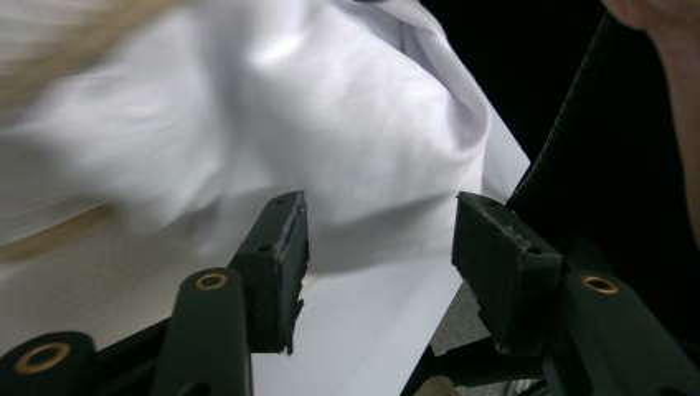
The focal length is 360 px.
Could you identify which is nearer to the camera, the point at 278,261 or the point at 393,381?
the point at 278,261

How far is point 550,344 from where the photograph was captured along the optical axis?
0.233 ft

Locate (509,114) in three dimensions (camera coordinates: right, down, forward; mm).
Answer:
(182, -96, 409)

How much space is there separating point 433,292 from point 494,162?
0.560 feet

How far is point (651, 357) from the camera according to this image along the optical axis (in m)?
0.050

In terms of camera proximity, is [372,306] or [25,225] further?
[372,306]

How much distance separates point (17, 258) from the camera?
0.121 m

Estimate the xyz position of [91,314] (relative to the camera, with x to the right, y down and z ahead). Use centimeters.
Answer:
(-9.4, 4.2, 12.9)

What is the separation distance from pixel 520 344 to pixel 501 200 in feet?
0.928

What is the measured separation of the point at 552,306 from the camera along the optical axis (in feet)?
0.232

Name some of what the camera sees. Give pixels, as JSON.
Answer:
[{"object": "white garment", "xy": [331, 141]}]

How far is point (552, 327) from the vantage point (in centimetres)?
7.1

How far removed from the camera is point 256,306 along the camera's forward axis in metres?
0.075

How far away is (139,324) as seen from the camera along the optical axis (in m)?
0.136

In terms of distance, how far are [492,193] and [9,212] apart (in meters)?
0.324

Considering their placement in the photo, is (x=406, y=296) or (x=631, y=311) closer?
(x=631, y=311)

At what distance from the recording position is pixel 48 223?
0.126 meters
